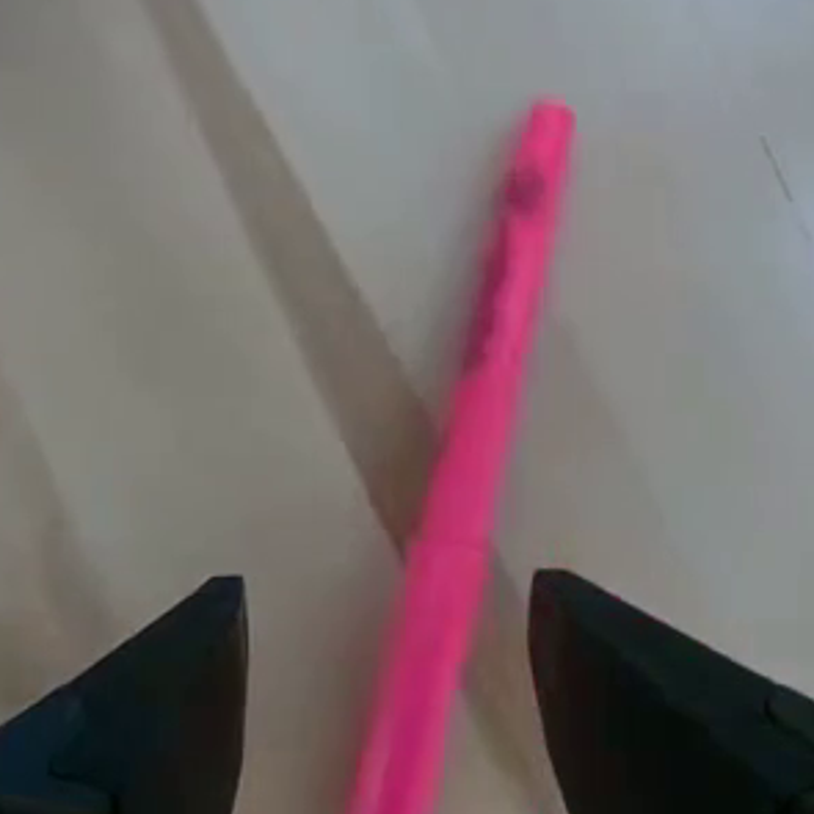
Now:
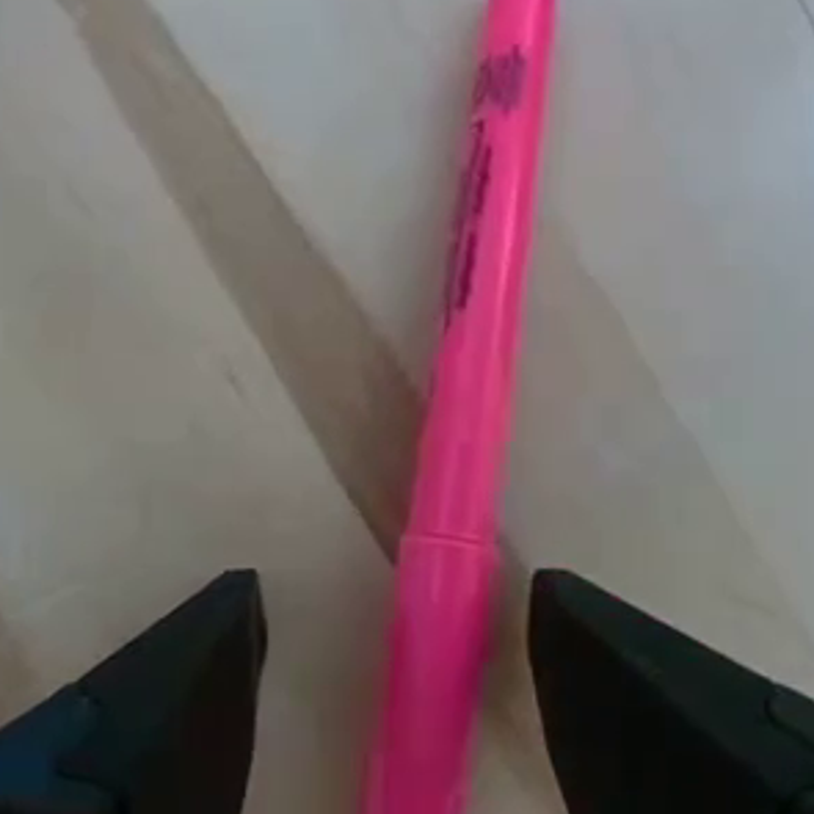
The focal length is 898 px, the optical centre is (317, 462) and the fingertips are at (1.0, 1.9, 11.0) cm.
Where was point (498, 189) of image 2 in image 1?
[515, 273]
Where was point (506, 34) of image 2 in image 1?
[532, 160]
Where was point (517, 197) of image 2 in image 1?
[524, 282]
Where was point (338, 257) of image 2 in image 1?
[381, 317]
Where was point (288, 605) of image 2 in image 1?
[318, 605]
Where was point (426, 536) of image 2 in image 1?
[436, 543]
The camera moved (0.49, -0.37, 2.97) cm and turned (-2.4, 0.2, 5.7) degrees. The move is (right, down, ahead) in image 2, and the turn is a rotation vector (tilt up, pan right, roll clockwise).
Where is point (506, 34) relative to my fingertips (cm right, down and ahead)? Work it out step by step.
In image 1: (532, 160)
Lens distortion: small
Without the rotation = (532, 160) rotated by (2.4, -0.2, -5.7) degrees = (499, 98)
Parallax in y = 98 - 34 = 64 px
Pixels from centre = 98 - 462 = -364 px
Depth = (focal length · move down - pixels from centre · move ahead) / parallax = (898 · (-0.37) - (-364) · 2.97) / 64 = (-332.26 - (-1081.08)) / 64 = 748.82 / 64 = 11.7 cm
Right of the camera = (x - centre x) · depth / focal length = (506 - 317) · 11.7 / 898 = 2.5 cm
Down from the camera = (y - centre y) · depth / focal length = (34 - 462) · 11.7 / 898 = -5.6 cm
From the fingertips = (right, down, depth) - fingertips = (2.5, -5.6, 11.7) - (1.0, 1.9, 11.0) = (1.5, -7.5, 0.7) cm
If I closed now, would that point be between the fingertips? no
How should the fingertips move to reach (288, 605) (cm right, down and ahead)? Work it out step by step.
In image 1: (318, 605)
Lens distortion: small
Without the rotation = (318, 605) rotated by (2.4, -0.2, -5.7) degrees = (327, 566)
Parallax in x = 327 - 288 = 39 px
Pixels from centre = 327 - 317 = 10 px
Depth = (focal length · move right - pixels from centre · move ahead) / parallax = (898 · 0.49 - 10 · 2.97) / 39 = (440.02 - 29.7) / 39 = 410.32 / 39 = 10.5 cm
Right of the camera = (x - centre x) · depth / focal length = (288 - 317) · 10.5 / 898 = -0.3 cm
Down from the camera = (y - centre y) · depth / focal length = (605 - 462) · 10.5 / 898 = 1.7 cm
From the fingertips = (right, down, depth) - fingertips = (-0.3, 1.7, 10.5) - (1.0, 1.9, 11.0) = (-1.3, -0.2, -0.5) cm
If I closed now, would that point be between the fingertips? yes
